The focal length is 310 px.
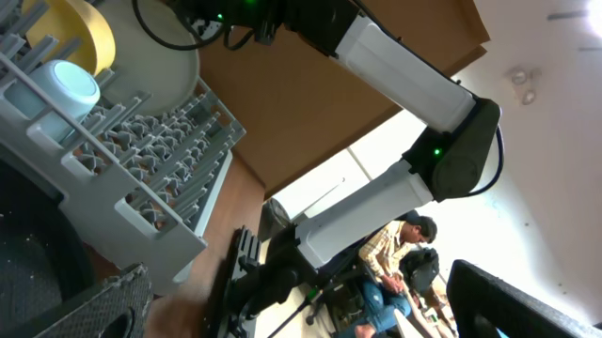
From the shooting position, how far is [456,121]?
0.373 meters

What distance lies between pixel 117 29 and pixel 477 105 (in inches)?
21.45

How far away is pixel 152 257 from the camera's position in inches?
14.40

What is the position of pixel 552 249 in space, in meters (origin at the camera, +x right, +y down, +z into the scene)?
(2.246, 0.711, 2.703)

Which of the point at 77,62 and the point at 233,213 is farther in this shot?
the point at 233,213

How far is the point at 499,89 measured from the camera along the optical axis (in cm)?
234.2

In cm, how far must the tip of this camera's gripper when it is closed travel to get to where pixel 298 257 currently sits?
35.2

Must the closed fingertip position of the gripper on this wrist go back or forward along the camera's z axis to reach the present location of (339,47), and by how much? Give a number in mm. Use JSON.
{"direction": "forward", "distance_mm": 249}

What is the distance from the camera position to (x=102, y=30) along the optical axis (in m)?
0.409

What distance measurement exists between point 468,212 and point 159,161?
2.766m

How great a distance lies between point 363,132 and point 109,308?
2.924 feet

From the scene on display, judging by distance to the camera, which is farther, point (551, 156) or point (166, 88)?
point (551, 156)

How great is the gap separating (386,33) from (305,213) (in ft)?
8.503

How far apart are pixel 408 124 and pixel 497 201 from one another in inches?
40.13

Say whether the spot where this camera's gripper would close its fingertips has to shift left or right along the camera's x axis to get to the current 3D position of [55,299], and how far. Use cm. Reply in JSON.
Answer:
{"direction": "left", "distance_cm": 23.4}

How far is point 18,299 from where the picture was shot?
26.5cm

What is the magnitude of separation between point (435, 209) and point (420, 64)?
254.6 cm

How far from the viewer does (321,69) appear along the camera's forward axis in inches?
33.20

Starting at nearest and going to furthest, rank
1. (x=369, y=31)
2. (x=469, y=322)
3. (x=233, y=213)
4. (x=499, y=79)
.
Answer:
(x=469, y=322)
(x=369, y=31)
(x=233, y=213)
(x=499, y=79)

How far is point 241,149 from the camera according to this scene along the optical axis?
0.917 metres

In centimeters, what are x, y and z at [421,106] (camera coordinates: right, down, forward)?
(14.7, -7.8, 37.2)

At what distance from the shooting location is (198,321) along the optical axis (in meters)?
0.424

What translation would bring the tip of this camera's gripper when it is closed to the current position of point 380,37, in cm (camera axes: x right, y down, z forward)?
(9.0, -18.4, 24.9)

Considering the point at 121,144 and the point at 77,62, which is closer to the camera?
the point at 77,62

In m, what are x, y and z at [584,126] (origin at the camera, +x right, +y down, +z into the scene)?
(2.227, -0.345, 2.379)

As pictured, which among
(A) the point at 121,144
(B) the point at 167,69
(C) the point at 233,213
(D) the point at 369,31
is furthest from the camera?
(C) the point at 233,213

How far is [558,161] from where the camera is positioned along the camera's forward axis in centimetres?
247.0
